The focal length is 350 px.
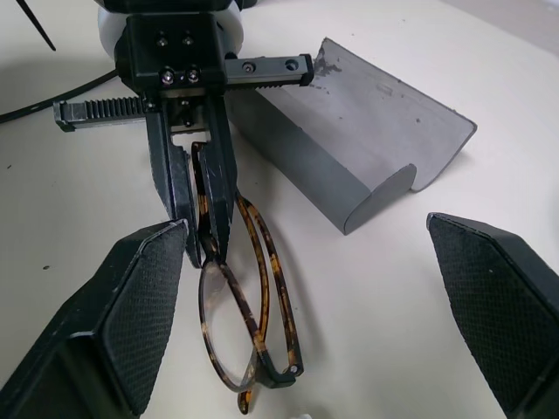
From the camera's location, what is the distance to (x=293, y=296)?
170 millimetres

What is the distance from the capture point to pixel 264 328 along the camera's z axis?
154mm

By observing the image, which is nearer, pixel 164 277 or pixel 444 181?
pixel 164 277

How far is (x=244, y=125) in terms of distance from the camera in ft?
0.781

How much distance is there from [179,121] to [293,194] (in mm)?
85

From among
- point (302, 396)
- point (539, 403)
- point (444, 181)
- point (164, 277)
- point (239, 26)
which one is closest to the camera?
point (539, 403)

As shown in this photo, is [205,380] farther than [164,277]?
Yes

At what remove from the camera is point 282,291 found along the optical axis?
0.537 feet

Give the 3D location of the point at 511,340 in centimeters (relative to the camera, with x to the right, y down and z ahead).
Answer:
(4.6, 2.6, 6.7)

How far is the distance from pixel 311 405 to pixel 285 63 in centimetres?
15.3

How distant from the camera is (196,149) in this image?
6.15 inches

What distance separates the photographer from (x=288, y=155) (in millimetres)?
211

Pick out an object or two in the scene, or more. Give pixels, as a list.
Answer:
- glasses [245,305]

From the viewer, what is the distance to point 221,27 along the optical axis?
16.6 centimetres

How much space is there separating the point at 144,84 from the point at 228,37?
59 mm

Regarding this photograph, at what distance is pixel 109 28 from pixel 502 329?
181 mm

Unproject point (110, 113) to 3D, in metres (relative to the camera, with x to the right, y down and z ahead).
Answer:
(-0.077, -0.045, 0.160)

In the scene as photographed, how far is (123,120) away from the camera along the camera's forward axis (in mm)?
164
